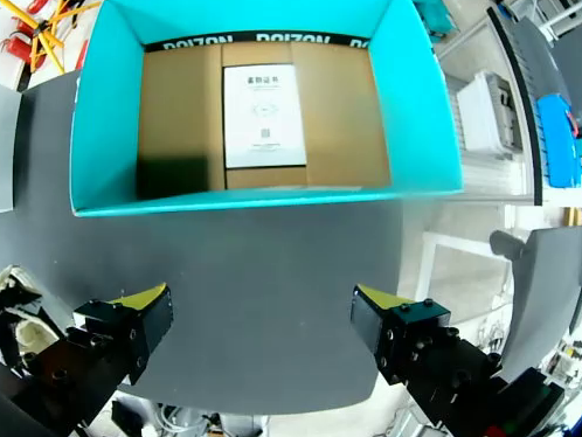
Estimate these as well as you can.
how far away is the spot at (350, 39) from the camera in this shot
Measure in cm. Digits only.
=> 31.9
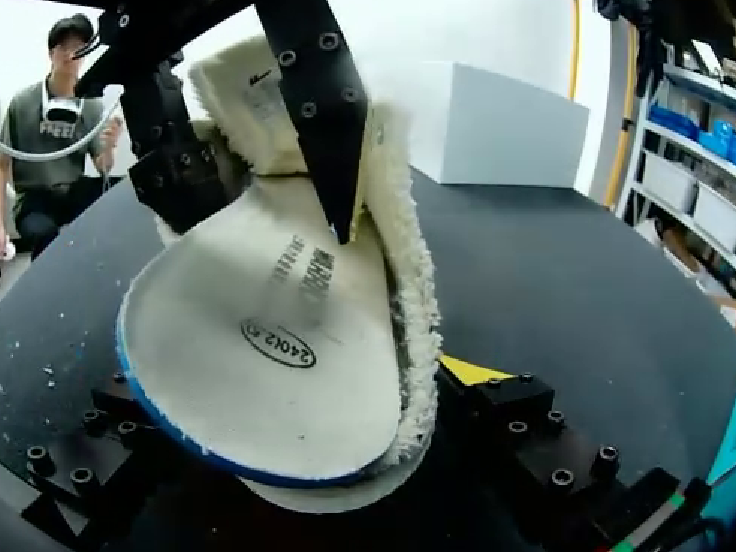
how far away is the spot at (471, 2) from the camera in this shot
Measure in cm. Digits only.
=> 103.6
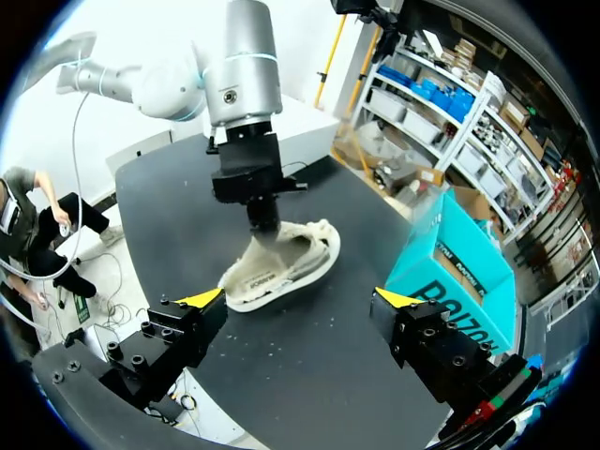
how far away is the spot at (367, 217) from the camera in this shot
Measure in cm. Digits only.
=> 53.5
